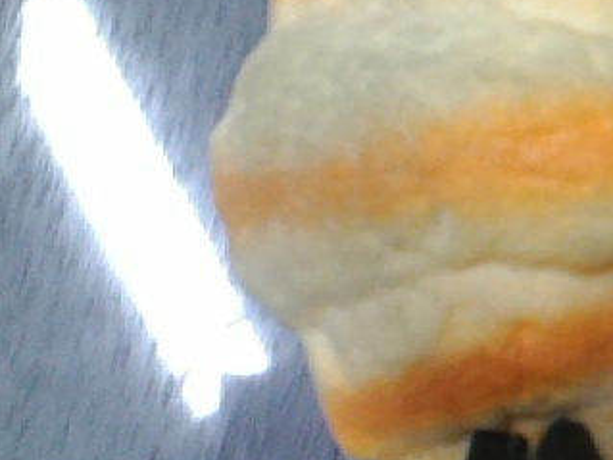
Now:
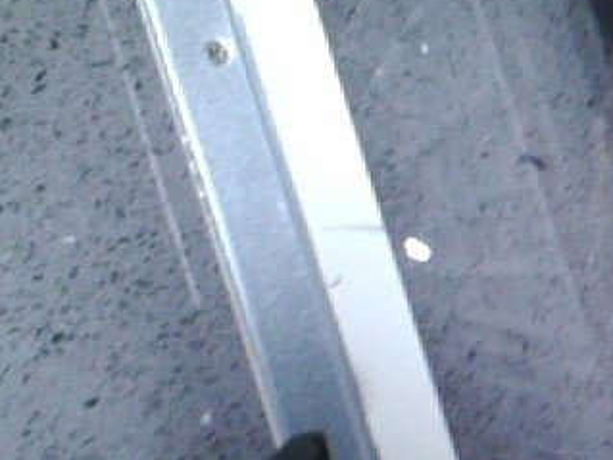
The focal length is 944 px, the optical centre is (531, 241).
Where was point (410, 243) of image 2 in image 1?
out of view
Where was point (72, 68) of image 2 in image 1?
out of view
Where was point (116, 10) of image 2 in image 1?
out of view
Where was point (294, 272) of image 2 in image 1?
out of view
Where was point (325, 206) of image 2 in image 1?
out of view
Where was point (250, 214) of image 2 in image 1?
out of view
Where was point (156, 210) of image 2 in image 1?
out of view
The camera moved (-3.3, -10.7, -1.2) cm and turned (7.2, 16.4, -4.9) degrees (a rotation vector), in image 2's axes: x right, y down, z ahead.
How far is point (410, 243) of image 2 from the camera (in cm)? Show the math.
Same point in image 1: out of view, so can't triangulate
Depth: about 27.1 cm
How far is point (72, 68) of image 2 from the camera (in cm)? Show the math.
Same point in image 1: out of view, so can't triangulate
Depth: about 23.4 cm
